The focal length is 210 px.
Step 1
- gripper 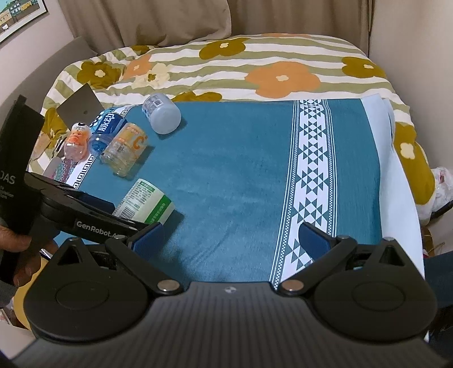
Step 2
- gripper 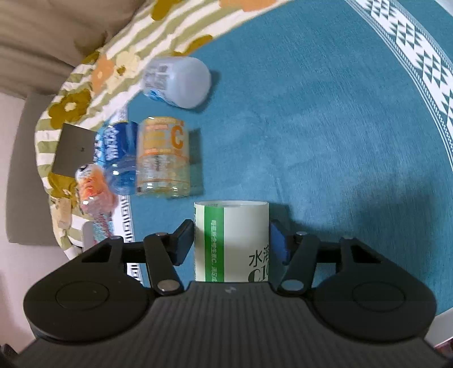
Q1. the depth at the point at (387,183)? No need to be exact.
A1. 5 inches

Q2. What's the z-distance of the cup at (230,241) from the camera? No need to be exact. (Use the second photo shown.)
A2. 5 inches

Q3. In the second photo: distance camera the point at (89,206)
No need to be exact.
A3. 11 inches

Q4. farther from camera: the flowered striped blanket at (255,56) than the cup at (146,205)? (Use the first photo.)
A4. yes

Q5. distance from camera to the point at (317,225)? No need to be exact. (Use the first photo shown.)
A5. 9 inches

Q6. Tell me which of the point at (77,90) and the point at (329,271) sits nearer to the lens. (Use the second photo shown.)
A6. the point at (329,271)

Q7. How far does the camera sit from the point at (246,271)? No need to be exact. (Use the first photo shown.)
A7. 9 inches

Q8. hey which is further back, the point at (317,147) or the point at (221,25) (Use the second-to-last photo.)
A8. the point at (221,25)

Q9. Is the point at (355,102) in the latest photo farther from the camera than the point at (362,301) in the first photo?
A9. yes

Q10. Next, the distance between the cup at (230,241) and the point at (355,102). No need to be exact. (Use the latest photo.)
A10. 6 inches

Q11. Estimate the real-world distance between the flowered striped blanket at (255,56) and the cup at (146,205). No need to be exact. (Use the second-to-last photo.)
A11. 35 inches

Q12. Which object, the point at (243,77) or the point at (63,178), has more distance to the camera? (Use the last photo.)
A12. the point at (63,178)

